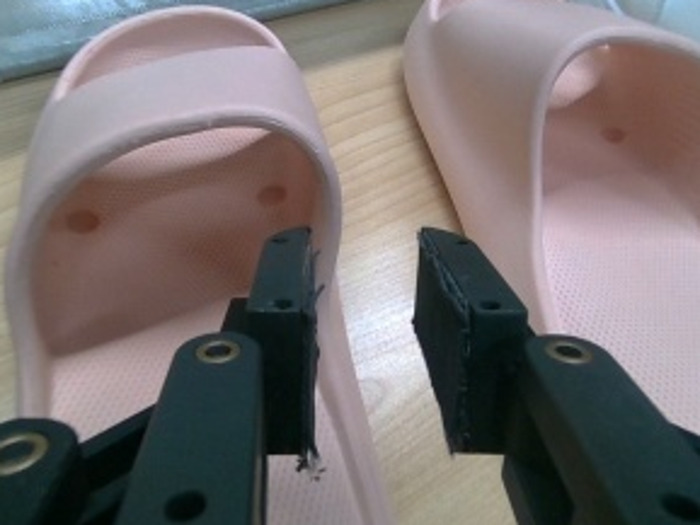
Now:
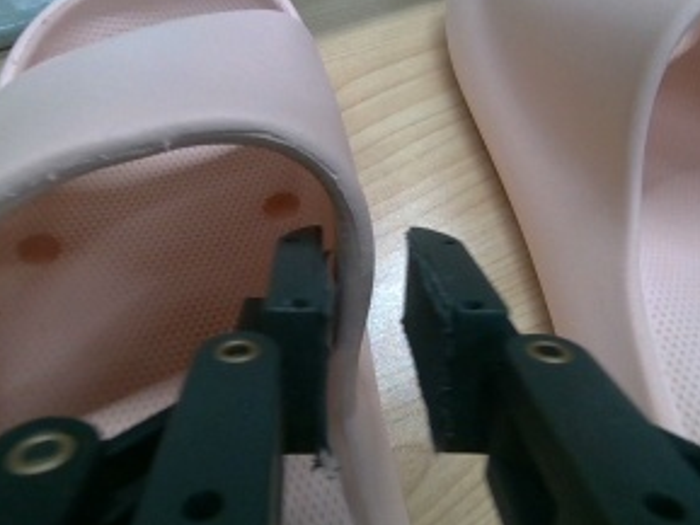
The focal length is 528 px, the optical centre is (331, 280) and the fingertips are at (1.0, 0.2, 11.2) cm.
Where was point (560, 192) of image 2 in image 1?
[486, 189]
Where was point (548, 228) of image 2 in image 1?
[478, 218]
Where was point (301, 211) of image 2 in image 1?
[288, 201]
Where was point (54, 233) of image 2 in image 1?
[94, 210]
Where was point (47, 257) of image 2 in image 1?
[88, 228]
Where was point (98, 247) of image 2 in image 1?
[128, 222]
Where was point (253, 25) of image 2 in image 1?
[254, 55]
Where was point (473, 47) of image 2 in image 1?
[423, 78]
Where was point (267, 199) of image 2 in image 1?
[260, 191]
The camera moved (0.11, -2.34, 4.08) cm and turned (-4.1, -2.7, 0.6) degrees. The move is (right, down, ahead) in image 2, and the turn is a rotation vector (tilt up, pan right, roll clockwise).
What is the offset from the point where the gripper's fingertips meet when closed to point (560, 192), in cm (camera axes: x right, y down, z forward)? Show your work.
Match in image 1: (486, 189)
Lens distortion: small
Without the rotation = (486, 189) rotated by (4.1, 2.7, -0.6) degrees = (515, 146)
Parallax in y = 146 − 192 = -46 px
Pixels from centre = 146 − 280 = -134 px
Depth = (focal length × move down − pixels from centre × move ahead) / parallax = (528 × (-2.34) − (-134) × 4.08) / (-46) = (-1235.52 − (-546.72)) / (-46) = -688.8 / (-46) = 15.0 cm
Right of the camera = (x − centre x) × depth / focal length = (560 − 331) × 15.0 / 528 = 6.5 cm
Down from the camera = (y − centre y) × depth / focal length = (192 − 280) × 15.0 / 528 = -2.5 cm
From the fingertips = (right, down, depth) − fingertips = (6.5, -2.5, 15.0) − (1.0, 0.2, 11.2) = (5.5, -2.7, 3.8) cm
Between the fingers? no
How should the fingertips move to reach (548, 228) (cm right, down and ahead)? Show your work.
Match in image 1: (478, 218)
Lens distortion: small
Without the rotation = (478, 218) rotated by (4.1, 2.7, -0.6) degrees = (506, 176)
Parallax in y = 176 − 228 = -52 px
Pixels from centre = 176 − 280 = -104 px
Depth = (focal length × move down − pixels from centre × move ahead) / parallax = (528 × (-2.34) − (-104) × 4.08) / (-52) = (-1235.52 − (-424.32)) / (-52) = -811.2 / (-52) = 15.6 cm
Right of the camera = (x − centre x) × depth / focal length = (548 − 331) × 15.6 / 528 = 6.4 cm
Down from the camera = (y − centre y) × depth / focal length = (228 − 280) × 15.6 / 528 = -1.5 cm
From the fingertips = (right, down, depth) − fingertips = (6.4, -1.5, 15.6) − (1.0, 0.2, 11.2) = (5.4, -1.7, 4.4) cm
Between the fingers? no
